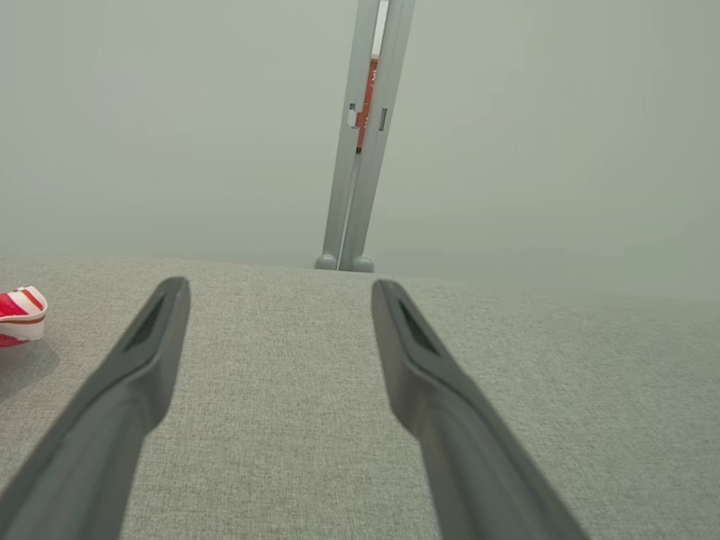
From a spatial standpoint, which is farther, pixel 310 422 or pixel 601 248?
pixel 601 248

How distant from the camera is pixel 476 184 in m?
0.833

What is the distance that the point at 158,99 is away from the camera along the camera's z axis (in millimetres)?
651

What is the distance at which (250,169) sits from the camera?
2.406 feet

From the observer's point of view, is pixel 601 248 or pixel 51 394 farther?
pixel 601 248

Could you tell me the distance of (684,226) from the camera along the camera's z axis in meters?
0.963

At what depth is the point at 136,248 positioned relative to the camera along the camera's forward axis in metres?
0.743

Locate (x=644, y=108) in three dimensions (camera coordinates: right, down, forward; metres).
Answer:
(0.457, -0.266, 0.835)

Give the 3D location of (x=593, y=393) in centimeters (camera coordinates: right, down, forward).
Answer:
(16.9, 9.1, 37.2)

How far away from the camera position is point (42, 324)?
0.259m

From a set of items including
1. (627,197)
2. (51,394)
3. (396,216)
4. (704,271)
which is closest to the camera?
(51,394)

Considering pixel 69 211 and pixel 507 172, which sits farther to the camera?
pixel 507 172

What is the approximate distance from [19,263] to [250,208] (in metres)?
0.404

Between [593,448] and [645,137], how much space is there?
2.350ft

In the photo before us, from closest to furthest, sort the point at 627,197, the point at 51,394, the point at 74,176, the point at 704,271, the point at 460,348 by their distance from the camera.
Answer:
the point at 51,394 → the point at 460,348 → the point at 74,176 → the point at 627,197 → the point at 704,271

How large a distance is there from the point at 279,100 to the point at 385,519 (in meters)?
0.620

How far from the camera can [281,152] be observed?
734mm

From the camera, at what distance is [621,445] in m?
0.326

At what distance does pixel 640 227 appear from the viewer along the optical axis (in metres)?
0.943

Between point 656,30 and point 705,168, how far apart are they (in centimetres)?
27.8

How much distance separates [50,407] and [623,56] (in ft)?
2.969

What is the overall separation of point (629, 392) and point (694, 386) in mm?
68

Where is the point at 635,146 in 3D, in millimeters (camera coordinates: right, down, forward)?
(459, -210, 864)
